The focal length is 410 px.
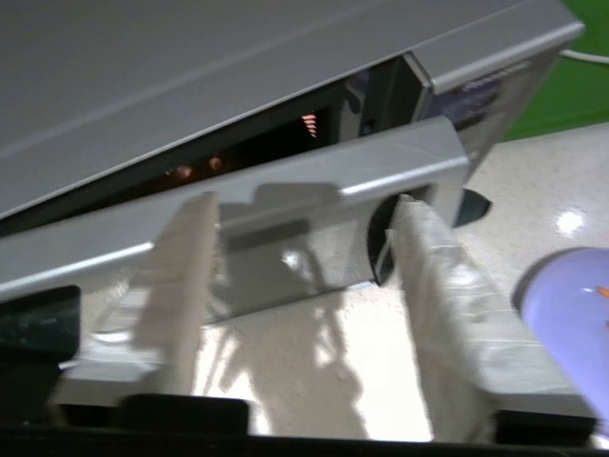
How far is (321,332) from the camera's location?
18.25 inches

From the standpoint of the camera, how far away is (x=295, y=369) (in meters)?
0.452

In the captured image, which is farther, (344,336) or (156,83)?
(344,336)

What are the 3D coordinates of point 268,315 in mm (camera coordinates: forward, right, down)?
(472, -42, 100)

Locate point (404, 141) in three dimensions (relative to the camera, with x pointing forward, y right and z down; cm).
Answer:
(21.2, 5.0, -4.4)

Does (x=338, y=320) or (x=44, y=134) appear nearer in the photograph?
(x=44, y=134)

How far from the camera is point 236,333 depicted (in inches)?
18.36

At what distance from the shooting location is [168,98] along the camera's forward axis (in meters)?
0.229

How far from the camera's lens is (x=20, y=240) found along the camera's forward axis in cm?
20.6

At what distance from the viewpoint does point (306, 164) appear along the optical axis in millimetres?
211

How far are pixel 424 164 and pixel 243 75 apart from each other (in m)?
0.112

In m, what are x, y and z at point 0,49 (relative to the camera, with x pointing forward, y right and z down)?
(0.254, -0.204, -0.120)

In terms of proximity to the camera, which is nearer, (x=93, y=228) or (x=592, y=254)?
(x=93, y=228)

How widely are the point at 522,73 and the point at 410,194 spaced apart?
0.113m

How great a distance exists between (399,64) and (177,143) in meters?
0.132

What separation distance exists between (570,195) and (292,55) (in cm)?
42.3

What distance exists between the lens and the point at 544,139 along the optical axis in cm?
53.0

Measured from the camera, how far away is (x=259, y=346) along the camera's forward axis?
0.461 metres

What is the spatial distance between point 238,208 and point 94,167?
86 millimetres

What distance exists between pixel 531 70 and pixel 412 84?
80 mm

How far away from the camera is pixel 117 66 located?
0.240 meters
